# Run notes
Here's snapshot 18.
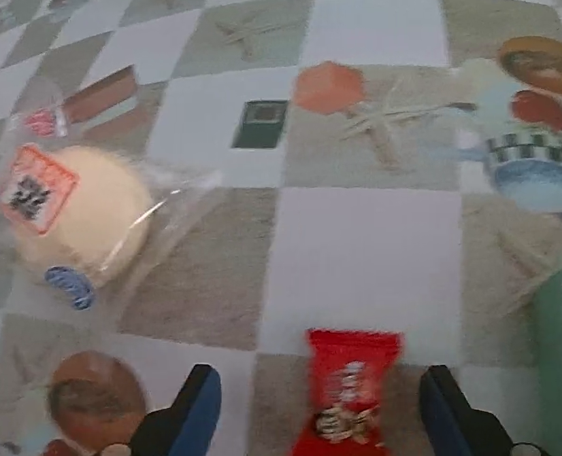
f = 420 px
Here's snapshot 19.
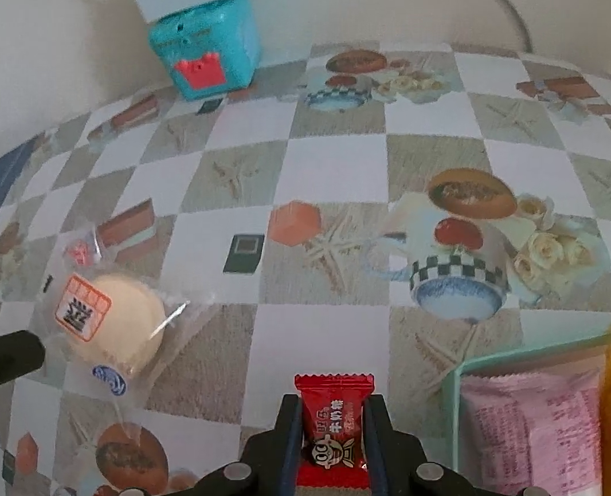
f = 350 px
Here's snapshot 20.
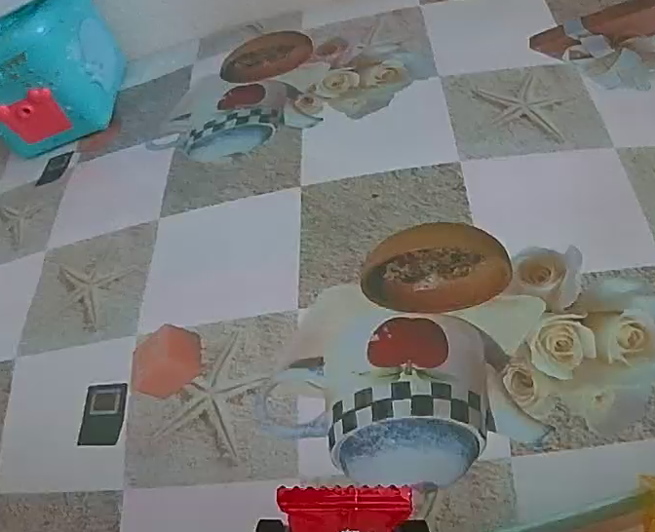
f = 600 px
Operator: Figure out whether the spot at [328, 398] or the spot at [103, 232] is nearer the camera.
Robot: the spot at [328, 398]
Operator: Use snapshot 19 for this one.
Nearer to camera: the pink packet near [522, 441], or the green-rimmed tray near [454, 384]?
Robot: the pink packet
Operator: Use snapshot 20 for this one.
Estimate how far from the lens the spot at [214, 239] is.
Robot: 25.0 cm
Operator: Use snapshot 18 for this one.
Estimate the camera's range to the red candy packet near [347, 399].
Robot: 11.3 cm
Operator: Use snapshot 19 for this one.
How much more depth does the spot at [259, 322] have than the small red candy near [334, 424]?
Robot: 6.7 cm
